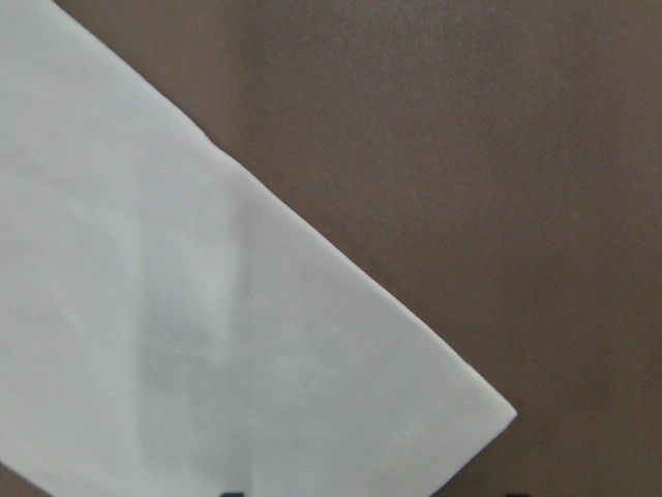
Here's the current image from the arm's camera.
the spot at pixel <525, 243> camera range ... 15.1 centimeters
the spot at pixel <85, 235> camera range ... 16.0 centimeters
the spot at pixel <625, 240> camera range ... 14.9 centimeters
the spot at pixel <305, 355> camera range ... 15.5 centimeters
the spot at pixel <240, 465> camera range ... 15.7 centimeters
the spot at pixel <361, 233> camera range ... 15.5 centimeters
